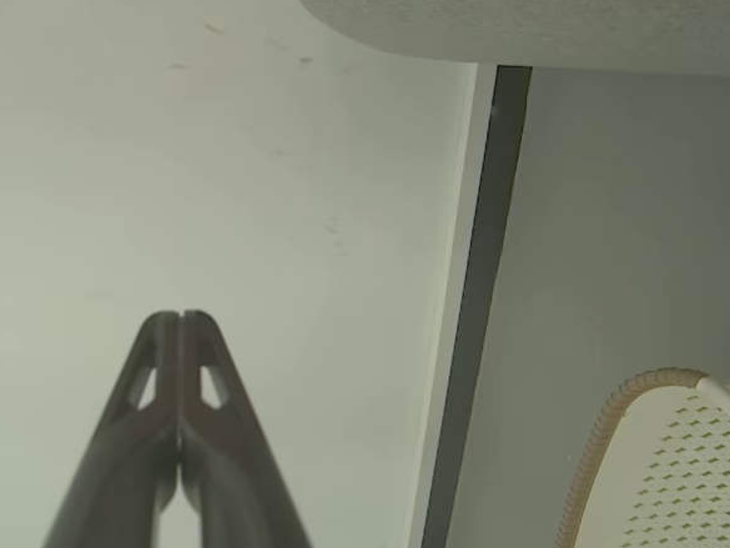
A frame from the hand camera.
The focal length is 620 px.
<question>whats closer to the camera the surface at (75,322) or the surface at (428,507)
Use a full sentence.</question>
<answer>Of the surface at (75,322) and the surface at (428,507), the camera is closer to the surface at (75,322).</answer>
<question>How far does the camera sit from the surface at (427,506)? A rough figure will do. Tell me briefly.</question>
<answer>The depth of the surface at (427,506) is 913 millimetres.</answer>
<question>Tell which is farther away: the surface at (472,482) or the surface at (701,102). Use a full sentence.</question>
<answer>When the surface at (472,482) and the surface at (701,102) are compared by camera distance, the farther is the surface at (472,482).</answer>
